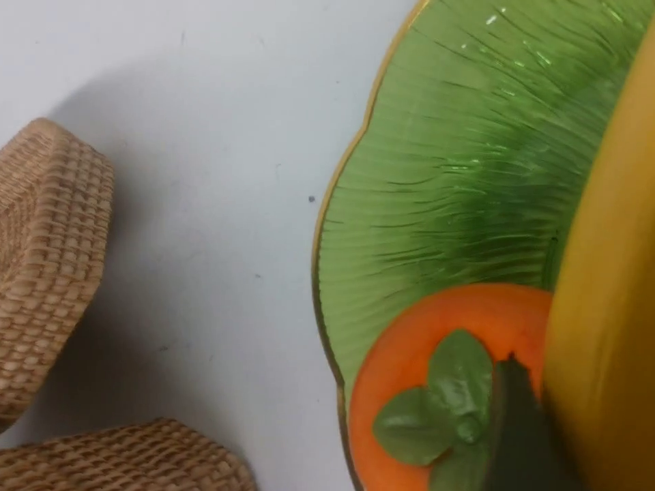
What's the z-distance of point (x=35, y=141) from the camera?

about 34.3 centimeters

Estimate how far from the lens point (x=484, y=187) is.

about 22.0 centimeters

i need the depth for point (x=440, y=83)

about 21.3 centimeters

Depth to point (x=366, y=23), please.

about 27.2 centimeters

Which is closest to the camera between point (x=119, y=434) and point (x=568, y=142)?

point (x=568, y=142)

